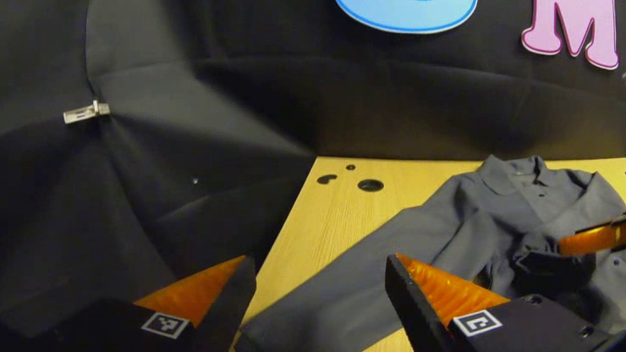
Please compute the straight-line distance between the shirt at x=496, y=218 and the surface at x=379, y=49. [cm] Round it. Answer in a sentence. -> My estimate is 42 centimeters.
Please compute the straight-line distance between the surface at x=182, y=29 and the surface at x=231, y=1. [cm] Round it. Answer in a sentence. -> My estimate is 13 centimeters.
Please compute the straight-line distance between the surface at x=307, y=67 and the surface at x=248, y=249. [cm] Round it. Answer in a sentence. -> My estimate is 55 centimeters.
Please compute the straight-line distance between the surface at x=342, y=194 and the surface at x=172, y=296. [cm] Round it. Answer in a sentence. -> My estimate is 46 centimeters.
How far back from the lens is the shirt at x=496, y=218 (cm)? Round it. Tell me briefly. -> About 40 centimeters.
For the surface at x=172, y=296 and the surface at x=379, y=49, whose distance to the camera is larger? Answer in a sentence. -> The surface at x=379, y=49 is more distant.
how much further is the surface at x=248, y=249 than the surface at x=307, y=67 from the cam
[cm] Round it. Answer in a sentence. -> My estimate is 22 centimeters.
